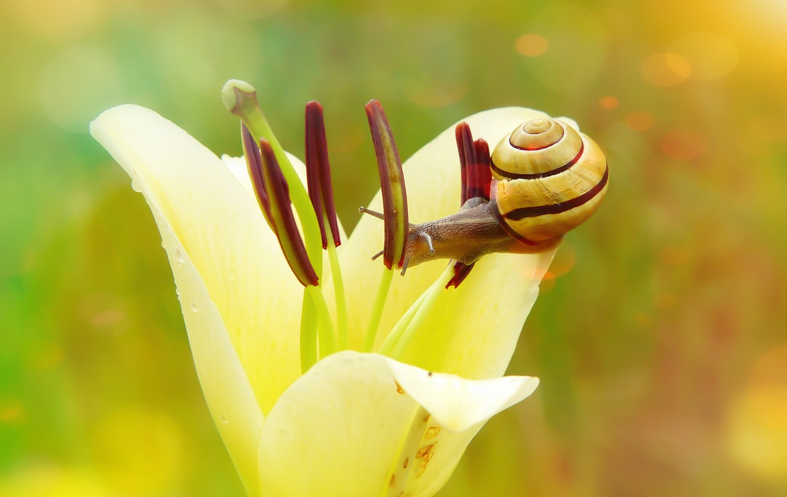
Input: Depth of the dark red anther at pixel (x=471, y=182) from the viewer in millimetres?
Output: 170
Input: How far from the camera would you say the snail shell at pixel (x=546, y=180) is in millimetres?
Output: 155
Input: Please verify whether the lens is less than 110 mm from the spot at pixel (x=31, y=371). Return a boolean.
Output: False
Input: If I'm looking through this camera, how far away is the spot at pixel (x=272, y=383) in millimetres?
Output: 175
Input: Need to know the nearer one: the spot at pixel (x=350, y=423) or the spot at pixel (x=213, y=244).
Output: spot at pixel (x=350, y=423)
